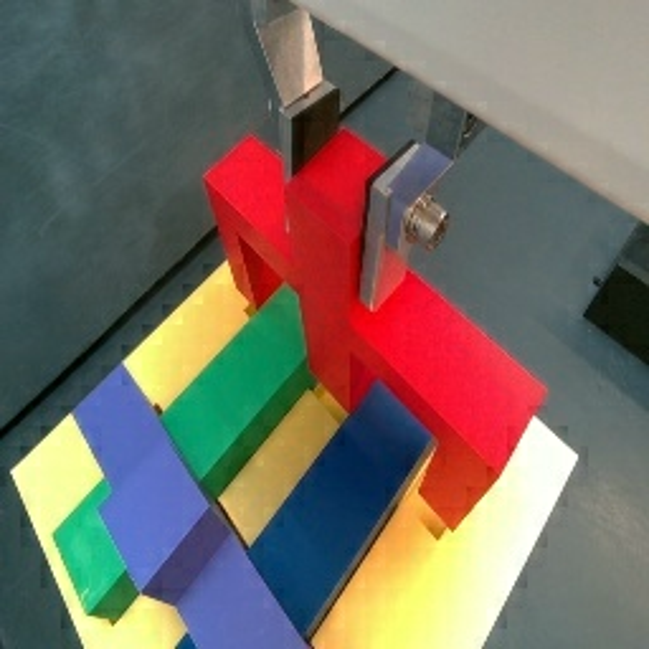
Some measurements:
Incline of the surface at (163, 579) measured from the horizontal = 90 degrees
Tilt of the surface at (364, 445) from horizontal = 1 degree
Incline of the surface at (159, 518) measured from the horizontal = 5 degrees
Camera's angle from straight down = 34 degrees
